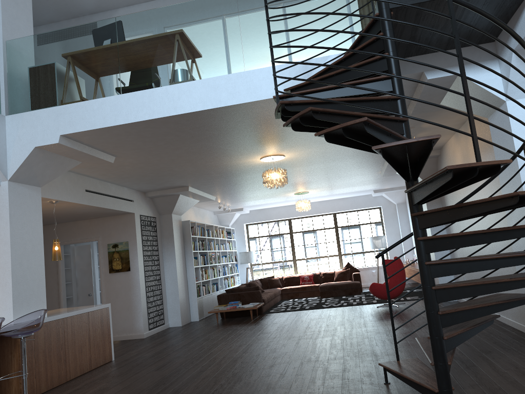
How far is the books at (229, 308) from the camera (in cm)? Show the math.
Edge pixels: (218, 309), (237, 306)
Actual size ≈ 41.5 cm
Size in pixels = √((237 − 218)² + (309 − 306)²) = 19 px
Focal length ≈ 450 px
Distance from the camera = focal length × actual size / size in pixels = 450 × 41.5 / 19 = 982.9 cm
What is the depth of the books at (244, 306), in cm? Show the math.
Edge pixels: (238, 307), (253, 305)
Actual size ≈ 33.4 cm
Size in pixels = √((253 − 238)² + (307 − 305)²) = 15 px
Distance from the camera = focal length × actual size / size in pixels = 450 × 33.4 / 15 = 1002.0 cm
